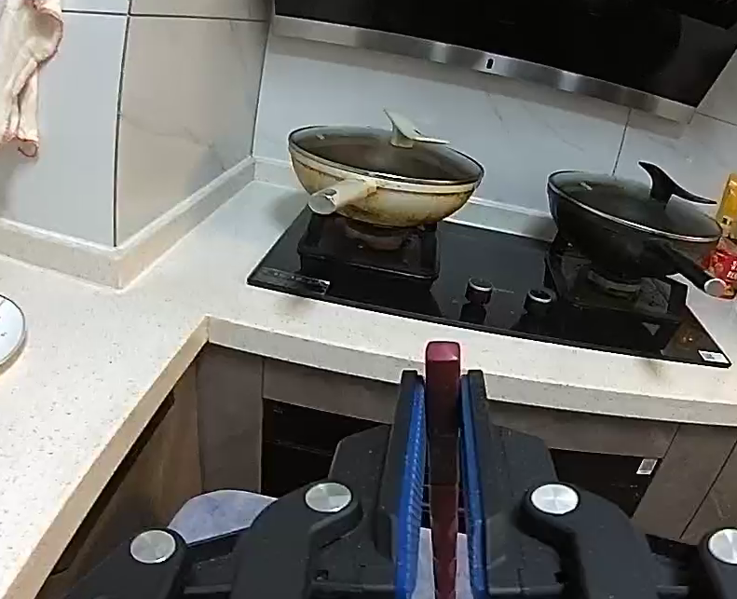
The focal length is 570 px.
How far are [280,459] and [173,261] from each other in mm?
336

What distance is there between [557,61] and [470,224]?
1.276 feet

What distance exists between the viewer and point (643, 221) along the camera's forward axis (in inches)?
31.28

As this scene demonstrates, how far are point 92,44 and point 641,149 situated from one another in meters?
1.07

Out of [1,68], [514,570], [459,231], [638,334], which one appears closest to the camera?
[514,570]

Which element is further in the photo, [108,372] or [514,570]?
[108,372]

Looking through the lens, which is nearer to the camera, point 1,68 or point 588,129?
point 1,68

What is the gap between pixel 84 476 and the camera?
0.44 metres

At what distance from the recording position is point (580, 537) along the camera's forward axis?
67mm

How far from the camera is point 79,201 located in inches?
27.29

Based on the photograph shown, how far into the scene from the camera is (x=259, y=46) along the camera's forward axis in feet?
3.55

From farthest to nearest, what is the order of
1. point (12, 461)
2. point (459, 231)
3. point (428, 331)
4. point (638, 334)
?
point (459, 231) → point (638, 334) → point (428, 331) → point (12, 461)

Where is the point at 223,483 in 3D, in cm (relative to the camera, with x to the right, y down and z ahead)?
(-24.0, 30.1, 88.2)

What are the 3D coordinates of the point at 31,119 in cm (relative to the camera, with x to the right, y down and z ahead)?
(-45.7, -22.1, 64.1)

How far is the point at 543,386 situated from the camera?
70.4 cm

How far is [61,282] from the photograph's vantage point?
28.13 inches

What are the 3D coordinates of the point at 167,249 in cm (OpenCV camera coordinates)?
(-31.5, -7.2, 85.3)

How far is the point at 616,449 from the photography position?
0.75 m

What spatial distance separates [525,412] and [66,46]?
0.77 m

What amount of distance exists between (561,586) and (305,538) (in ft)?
0.11

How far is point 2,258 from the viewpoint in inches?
28.79

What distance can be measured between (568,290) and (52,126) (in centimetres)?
83.5
